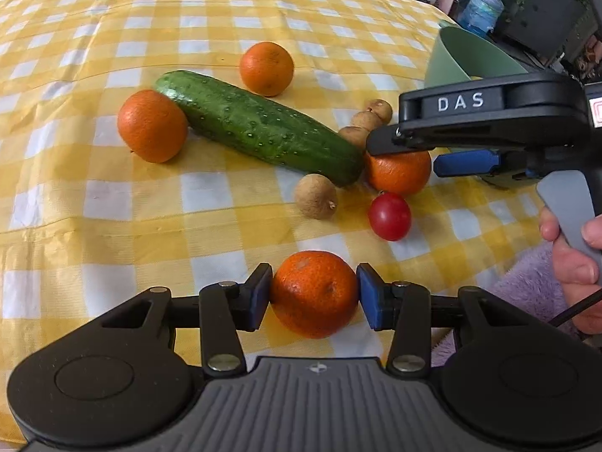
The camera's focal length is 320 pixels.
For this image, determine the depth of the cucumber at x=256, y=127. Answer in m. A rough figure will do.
0.18 m

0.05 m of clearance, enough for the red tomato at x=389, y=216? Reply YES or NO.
YES

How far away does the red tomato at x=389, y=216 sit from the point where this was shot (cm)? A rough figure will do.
19 cm

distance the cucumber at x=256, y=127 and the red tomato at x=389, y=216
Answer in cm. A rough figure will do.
10 cm

